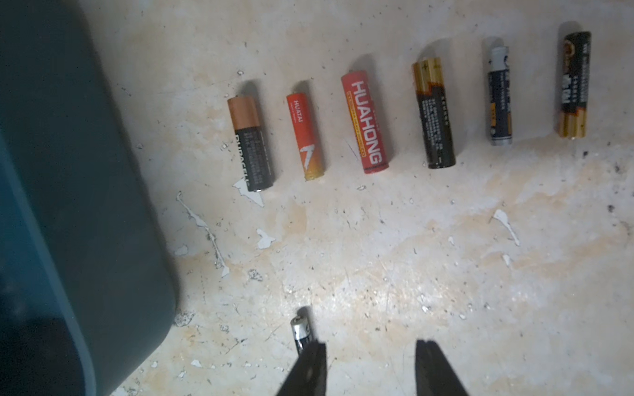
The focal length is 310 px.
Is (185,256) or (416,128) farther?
(185,256)

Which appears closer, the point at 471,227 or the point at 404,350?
the point at 471,227

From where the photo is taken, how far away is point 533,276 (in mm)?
152

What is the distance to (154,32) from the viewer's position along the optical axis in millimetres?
189

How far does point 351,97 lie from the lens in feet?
0.492

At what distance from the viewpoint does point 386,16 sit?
14.9 cm

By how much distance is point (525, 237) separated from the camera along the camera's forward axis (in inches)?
5.90

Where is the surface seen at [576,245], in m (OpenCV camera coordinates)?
(0.131, 0.022, 0.143)

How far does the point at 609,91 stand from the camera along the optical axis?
12.6cm

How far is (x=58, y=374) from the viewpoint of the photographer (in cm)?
23.5

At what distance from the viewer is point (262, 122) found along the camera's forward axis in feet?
0.592

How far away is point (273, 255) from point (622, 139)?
0.621 feet

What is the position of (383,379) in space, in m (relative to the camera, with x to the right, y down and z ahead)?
(0.042, 0.102, 0.191)

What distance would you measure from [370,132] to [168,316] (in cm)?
16.2

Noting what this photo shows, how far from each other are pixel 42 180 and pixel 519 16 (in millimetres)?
225

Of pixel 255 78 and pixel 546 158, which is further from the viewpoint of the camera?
pixel 255 78

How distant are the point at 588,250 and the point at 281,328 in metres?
0.177
